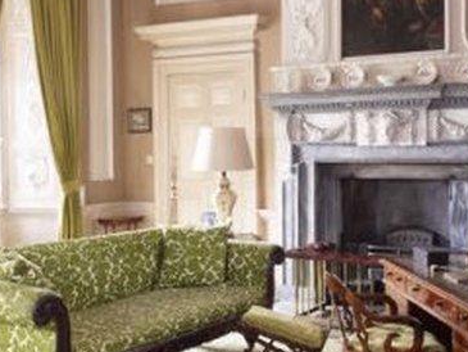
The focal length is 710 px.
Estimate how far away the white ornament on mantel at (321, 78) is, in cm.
659.0
